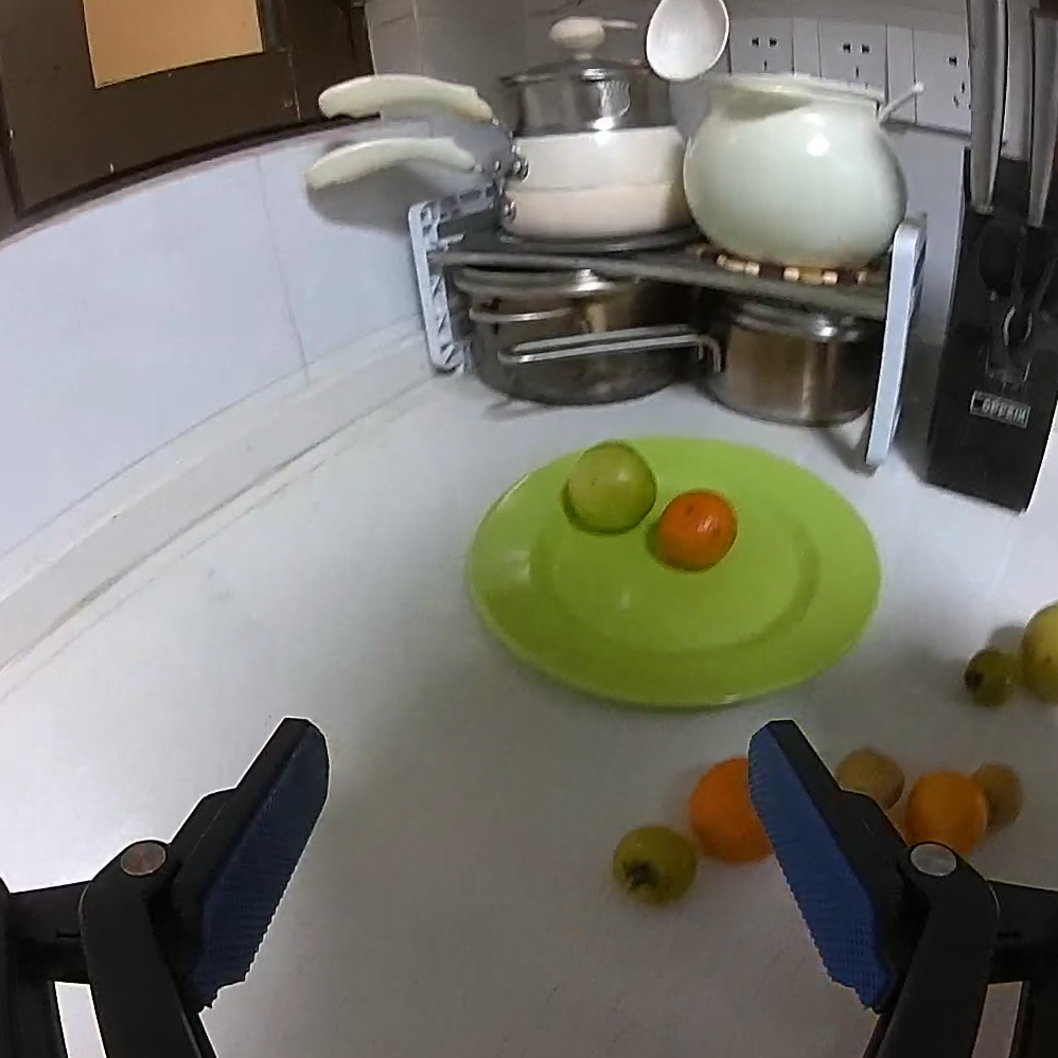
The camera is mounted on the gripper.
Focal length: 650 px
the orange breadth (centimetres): 5
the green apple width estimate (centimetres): 5
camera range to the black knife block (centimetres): 33
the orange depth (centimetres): 33
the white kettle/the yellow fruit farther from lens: white kettle
